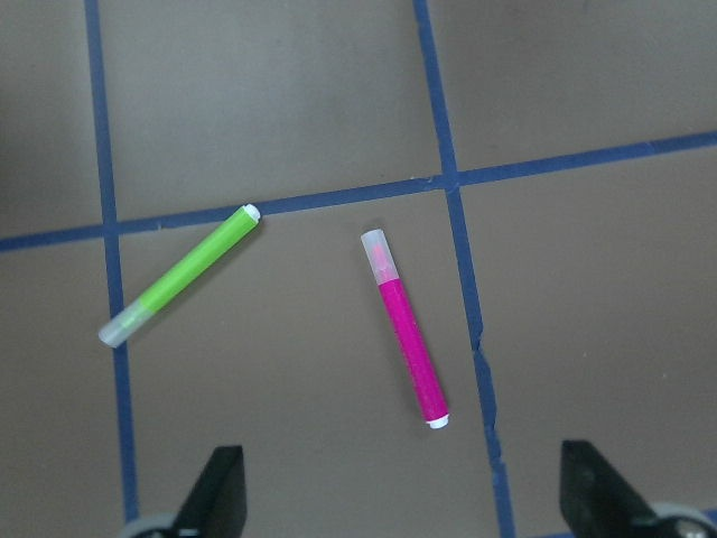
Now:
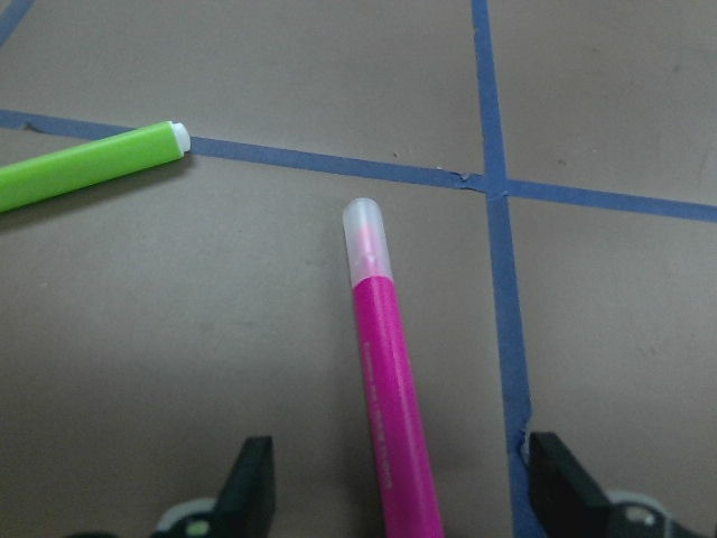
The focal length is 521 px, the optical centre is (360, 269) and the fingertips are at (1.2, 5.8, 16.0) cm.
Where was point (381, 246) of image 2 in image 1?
[388, 258]
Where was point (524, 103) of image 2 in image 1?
[463, 95]
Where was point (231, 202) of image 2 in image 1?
[295, 246]
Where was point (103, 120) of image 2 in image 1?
[201, 207]
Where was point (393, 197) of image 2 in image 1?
[388, 211]
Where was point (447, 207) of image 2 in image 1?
[422, 209]
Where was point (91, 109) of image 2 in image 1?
[191, 200]
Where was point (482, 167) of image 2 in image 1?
[440, 167]
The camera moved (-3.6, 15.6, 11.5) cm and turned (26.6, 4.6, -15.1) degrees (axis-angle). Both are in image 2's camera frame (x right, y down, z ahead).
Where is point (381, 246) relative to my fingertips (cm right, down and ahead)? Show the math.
Same point in image 1: (388, 258)
Lens distortion: small
With the camera's turn undone = (388, 258) rotated by (-26.6, -4.6, 15.1) degrees = (314, 516)
Disparity in y = 516 - 246 = 270 px
Pixels from centre = 516 - 269 = 247 px
Depth = (focal length * move down - pixels from centre * move ahead) / disparity = (521 * 15.6 - 247 * 11.5) / 270 = (8127.6 - 2840.5) / 270 = 5287.1 / 270 = 19.6 cm
Right of the camera = (x - centre x) * depth / focal length = (381 - 360) * 19.6 / 521 = 0.8 cm
Down from the camera = (y - centre y) * depth / focal length = (246 - 269) * 19.6 / 521 = -0.9 cm
Offset = (right, down, depth) - fingertips = (0.8, -0.9, 19.6) - (1.2, 5.8, 16.0) = (-0.4, -6.7, 3.6) cm
Between the fingers? no
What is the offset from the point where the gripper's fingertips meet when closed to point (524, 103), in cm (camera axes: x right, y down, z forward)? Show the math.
Same point in image 1: (463, 95)
Lens distortion: small
With the camera's turn undone = (463, 95) rotated by (-26.6, -4.6, 15.1) degrees = (426, 367)
Disparity in y = 367 - 103 = 264 px
Pixels from centre = 367 - 269 = 98 px
Depth = (focal length * move down - pixels from centre * move ahead) / disparity = (521 * 15.6 - 98 * 11.5) / 264 = (8127.6 - 1127) / 264 = 7000.6 / 264 = 26.5 cm
Right of the camera = (x - centre x) * depth / focal length = (524 - 360) * 26.5 / 521 = 8.3 cm
Down from the camera = (y - centre y) * depth / focal length = (103 - 269) * 26.5 / 521 = -8.4 cm
Offset = (right, down, depth) - fingertips = (8.3, -8.4, 26.5) - (1.2, 5.8, 16.0) = (7.1, -14.2, 10.5) cm
Between the fingers? no
